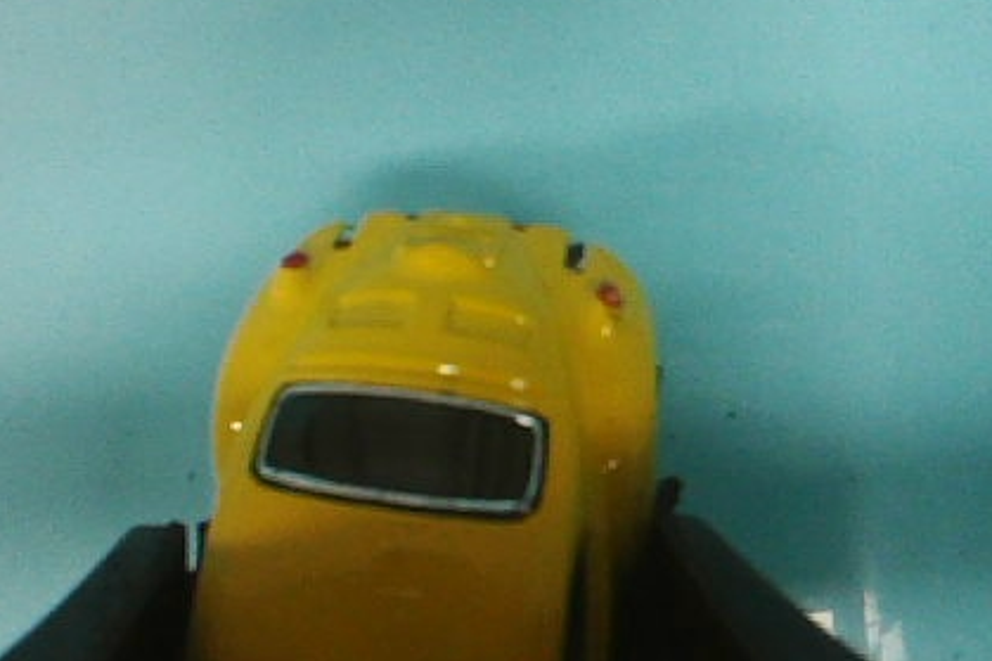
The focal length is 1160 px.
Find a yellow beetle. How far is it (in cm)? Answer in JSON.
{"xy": [439, 392], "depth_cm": 10.5}
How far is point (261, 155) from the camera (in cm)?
17.1
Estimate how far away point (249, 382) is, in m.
0.119
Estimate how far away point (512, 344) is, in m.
0.109
